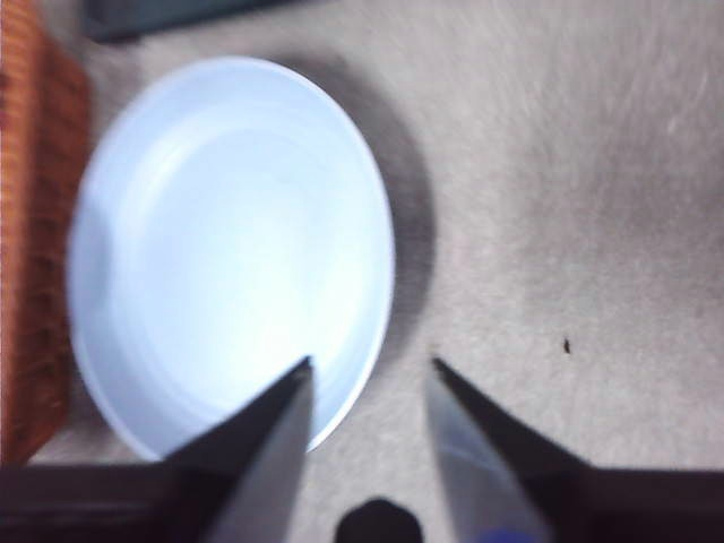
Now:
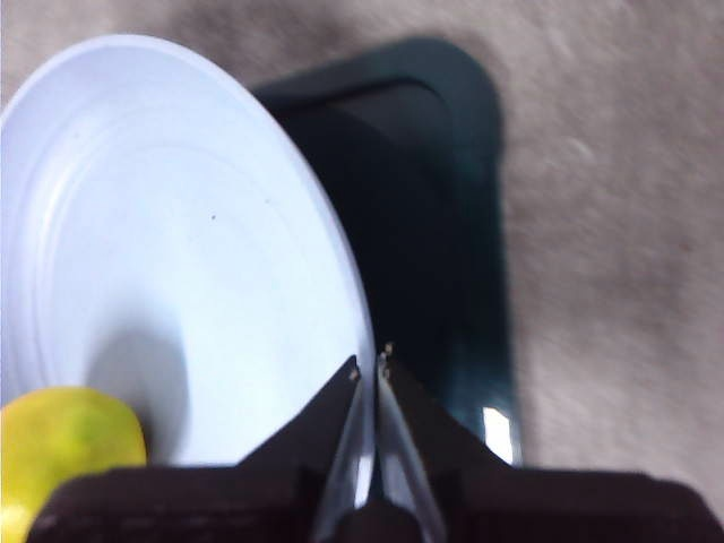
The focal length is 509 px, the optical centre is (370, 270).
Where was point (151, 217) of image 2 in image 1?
out of view
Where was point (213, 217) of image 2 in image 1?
out of view
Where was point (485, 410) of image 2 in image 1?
out of view
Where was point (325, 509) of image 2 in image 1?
on the gripper
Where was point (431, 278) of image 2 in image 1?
out of view
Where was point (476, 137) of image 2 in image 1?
out of view
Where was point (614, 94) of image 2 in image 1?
out of view
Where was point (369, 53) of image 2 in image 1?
out of view
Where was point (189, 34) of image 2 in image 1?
out of view
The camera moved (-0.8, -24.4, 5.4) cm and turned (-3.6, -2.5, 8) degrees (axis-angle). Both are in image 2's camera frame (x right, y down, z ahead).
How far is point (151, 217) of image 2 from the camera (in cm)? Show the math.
Same point in image 1: out of view, so can't triangulate
Depth by eye ≈ 18.3 cm
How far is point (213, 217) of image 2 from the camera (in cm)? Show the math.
Same point in image 1: out of view, so can't triangulate
Depth by eye ≈ 16.9 cm
